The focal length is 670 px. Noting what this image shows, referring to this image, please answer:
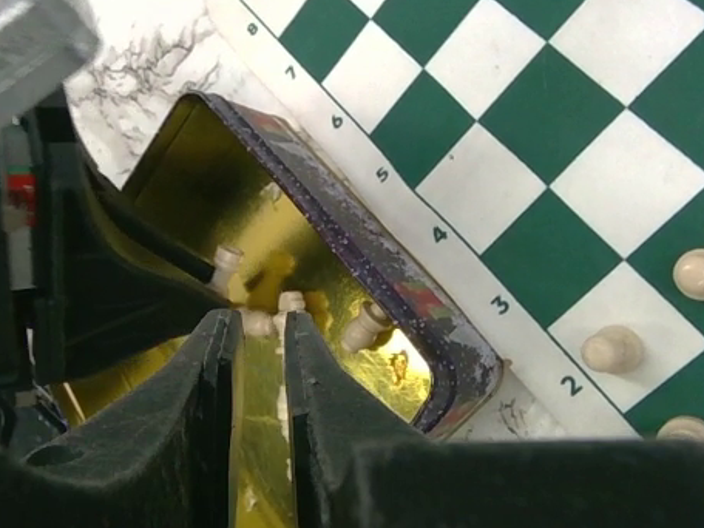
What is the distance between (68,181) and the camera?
0.647ft

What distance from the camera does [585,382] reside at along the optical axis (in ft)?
0.80

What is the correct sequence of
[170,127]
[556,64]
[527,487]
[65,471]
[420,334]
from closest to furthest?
[527,487]
[65,471]
[420,334]
[556,64]
[170,127]

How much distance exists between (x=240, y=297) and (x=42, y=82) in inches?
6.66

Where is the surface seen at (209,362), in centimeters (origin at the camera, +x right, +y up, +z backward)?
(-2.3, -1.6, -10.7)

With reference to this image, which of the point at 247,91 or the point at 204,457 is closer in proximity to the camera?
the point at 204,457

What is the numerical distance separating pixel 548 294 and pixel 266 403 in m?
0.14

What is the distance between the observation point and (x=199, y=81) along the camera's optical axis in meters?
0.35

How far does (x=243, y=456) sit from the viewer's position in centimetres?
32.0

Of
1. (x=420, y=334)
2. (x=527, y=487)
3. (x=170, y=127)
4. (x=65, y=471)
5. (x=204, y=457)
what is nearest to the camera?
(x=527, y=487)

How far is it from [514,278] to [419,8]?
11.9cm

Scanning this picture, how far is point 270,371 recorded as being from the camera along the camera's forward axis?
0.31 m

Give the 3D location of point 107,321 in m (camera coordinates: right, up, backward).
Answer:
(-0.095, -0.022, -0.252)

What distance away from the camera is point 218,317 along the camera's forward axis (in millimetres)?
135

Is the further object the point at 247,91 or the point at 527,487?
the point at 247,91

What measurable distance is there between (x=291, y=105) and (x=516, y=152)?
0.368ft

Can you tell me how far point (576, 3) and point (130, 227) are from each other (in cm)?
19.0

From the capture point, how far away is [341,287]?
294mm

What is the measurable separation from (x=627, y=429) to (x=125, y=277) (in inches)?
7.17

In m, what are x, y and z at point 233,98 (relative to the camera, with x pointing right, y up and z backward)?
(-0.061, 0.085, -0.336)

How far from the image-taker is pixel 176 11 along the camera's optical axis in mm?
361

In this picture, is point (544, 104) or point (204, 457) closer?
point (204, 457)

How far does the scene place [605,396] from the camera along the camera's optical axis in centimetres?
24.0
